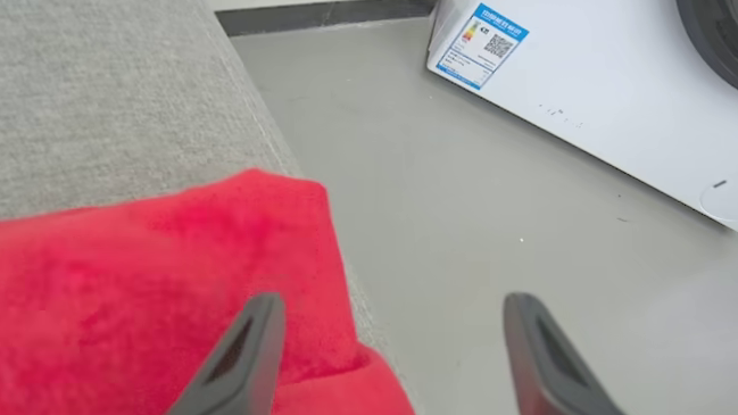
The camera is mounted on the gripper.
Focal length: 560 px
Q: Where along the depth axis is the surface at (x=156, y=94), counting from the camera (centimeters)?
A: 17.9 cm.
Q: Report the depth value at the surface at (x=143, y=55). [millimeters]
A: 186 mm.
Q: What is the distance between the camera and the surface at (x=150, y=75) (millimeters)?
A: 183 mm.
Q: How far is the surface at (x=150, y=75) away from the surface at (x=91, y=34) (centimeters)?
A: 2.1 cm.
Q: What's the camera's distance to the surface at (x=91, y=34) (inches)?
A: 7.1 in.
